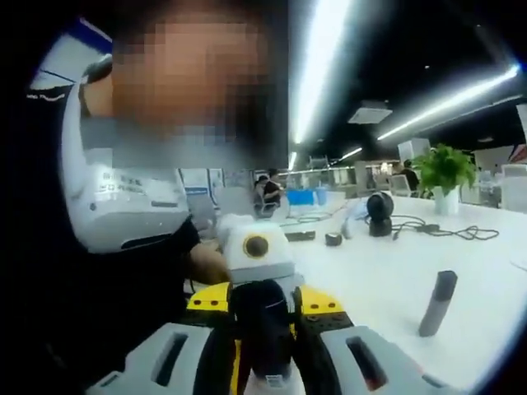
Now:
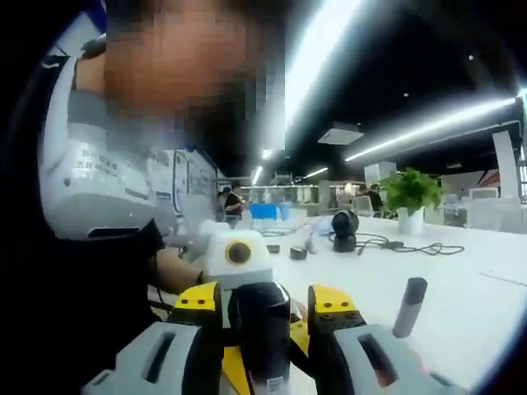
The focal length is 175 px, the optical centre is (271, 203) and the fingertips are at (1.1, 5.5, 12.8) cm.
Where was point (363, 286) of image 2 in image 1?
[396, 275]
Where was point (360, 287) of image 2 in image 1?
[393, 276]
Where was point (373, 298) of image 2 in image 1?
[405, 288]
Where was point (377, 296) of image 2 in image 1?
[409, 286]
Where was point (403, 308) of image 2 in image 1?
[431, 303]
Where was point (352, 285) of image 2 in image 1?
[384, 274]
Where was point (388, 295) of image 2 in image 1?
[419, 286]
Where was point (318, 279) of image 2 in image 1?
[350, 267]
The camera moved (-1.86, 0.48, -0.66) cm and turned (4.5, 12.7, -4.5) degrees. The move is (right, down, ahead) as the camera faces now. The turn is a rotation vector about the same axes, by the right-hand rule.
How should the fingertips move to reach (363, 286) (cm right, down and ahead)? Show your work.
Same point in image 1: (396, 275)
Lens distortion: too large to triangulate
Depth ~ 28.4 cm
Right of the camera ~ 18.4 cm
Down from the camera ~ 16.8 cm
From the fingertips = (right, down, depth) - fingertips = (18.4, 16.8, 28.4) - (1.1, 5.5, 12.8) = (17.3, 11.3, 15.6) cm
If I closed now, would that point be between the fingertips? no
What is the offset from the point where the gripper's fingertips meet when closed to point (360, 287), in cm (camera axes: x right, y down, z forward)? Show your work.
Same point in image 1: (393, 276)
Lens distortion: too large to triangulate
Depth ~ 28.4 cm
Right of the camera ~ 17.6 cm
Down from the camera ~ 16.8 cm
From the fingertips = (right, down, depth) - fingertips = (17.6, 16.8, 28.4) - (1.1, 5.5, 12.8) = (16.5, 11.3, 15.6) cm
If I closed now, would that point be between the fingertips? no
